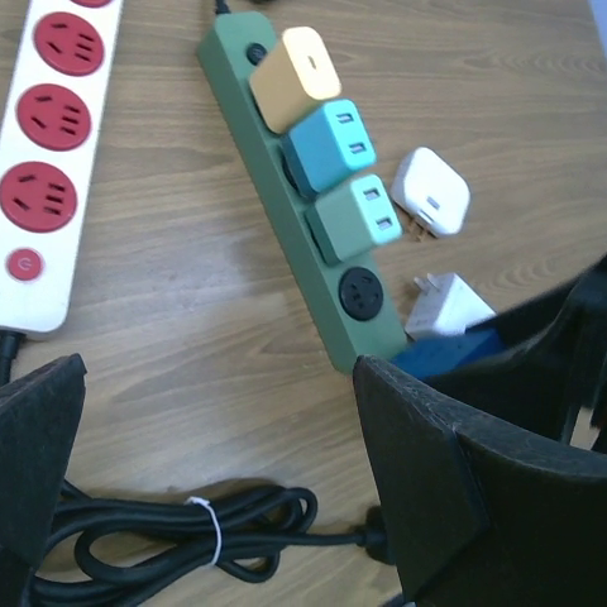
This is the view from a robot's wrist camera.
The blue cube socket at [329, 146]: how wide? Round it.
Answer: Looks like 5 centimeters.
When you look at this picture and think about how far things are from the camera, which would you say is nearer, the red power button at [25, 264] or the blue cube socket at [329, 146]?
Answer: It looks like the red power button is nearer.
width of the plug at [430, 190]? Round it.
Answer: Something like 7 centimeters.
